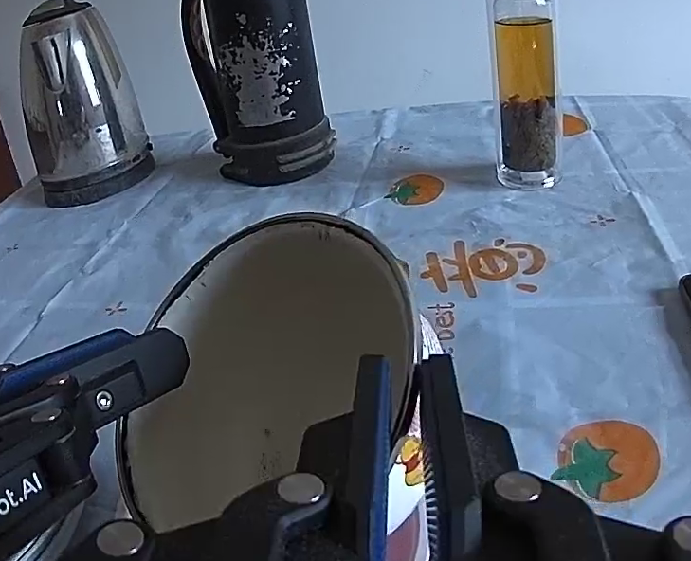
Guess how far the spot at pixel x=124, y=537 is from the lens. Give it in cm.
The spot at pixel x=124, y=537 sits about 7.1 centimetres away.
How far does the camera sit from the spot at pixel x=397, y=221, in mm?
The spot at pixel x=397, y=221 sits about 498 millimetres away.
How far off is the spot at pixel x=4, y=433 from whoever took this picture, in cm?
10.0 centimetres.
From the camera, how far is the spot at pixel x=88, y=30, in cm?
Somewhere near 60.2 centimetres.
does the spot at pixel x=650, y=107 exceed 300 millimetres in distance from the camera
Yes.
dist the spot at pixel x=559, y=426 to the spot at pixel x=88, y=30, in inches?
Around 25.4 inches.
